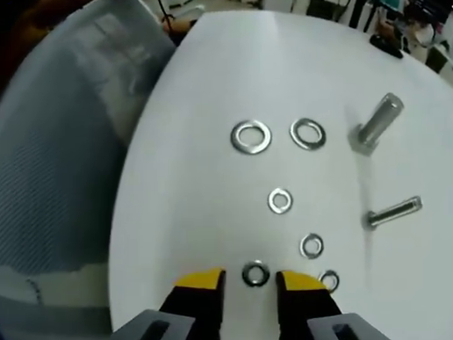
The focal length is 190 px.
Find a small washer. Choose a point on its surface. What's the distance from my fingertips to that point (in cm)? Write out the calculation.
Where the fingertips would meet: pixel (248, 276), depth ≈ 12.5 cm
Small washer: pixel (251, 149), depth ≈ 15.5 cm
Ahead = object depth - fingertip depth = 15.5 - 12.5 = 3.0 cm
Right of the fingertips ≈ 0.3 cm
Down from the fingertips ≈ -9.7 cm
Distance = sqrt(ahead^2 + right^2 + down^2) = sqrt(3.0^2 + 0.3^2 + (-9.7)^2) = 10.2 cm
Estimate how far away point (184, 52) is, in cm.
22.3
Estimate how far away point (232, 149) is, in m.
0.156
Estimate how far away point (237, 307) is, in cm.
11.4
